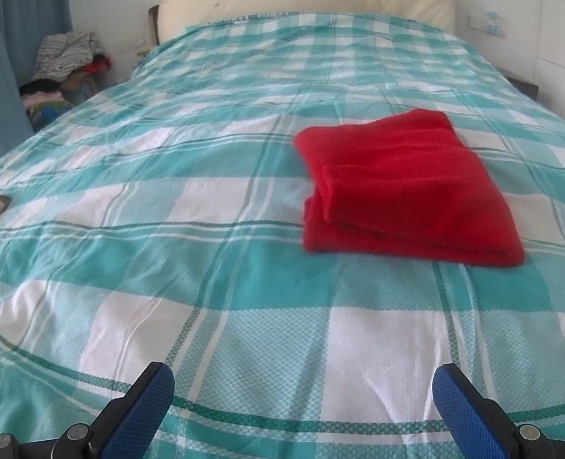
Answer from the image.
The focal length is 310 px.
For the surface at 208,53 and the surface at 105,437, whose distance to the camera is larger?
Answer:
The surface at 208,53.
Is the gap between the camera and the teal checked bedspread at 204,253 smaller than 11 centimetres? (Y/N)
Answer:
N.
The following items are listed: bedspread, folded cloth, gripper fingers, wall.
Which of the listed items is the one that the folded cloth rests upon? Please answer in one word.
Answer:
Bedspread
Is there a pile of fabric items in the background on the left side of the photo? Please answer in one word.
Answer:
Yes
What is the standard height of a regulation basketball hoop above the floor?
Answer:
About 3.05 metres (10 feet)
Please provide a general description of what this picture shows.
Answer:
The picture shows a folded red cloth lying on a bed with a checked cover, with a pile of fabric items in the background and two gripper fingers at the lower edge.
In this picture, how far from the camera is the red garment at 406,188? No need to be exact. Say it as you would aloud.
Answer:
Twenty-one centimetres.
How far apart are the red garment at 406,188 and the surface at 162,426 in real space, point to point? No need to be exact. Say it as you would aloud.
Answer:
Twenty-two centimetres.
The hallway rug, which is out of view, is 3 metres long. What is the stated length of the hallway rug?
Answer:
The hallway rug is stated to be 3 metres long.
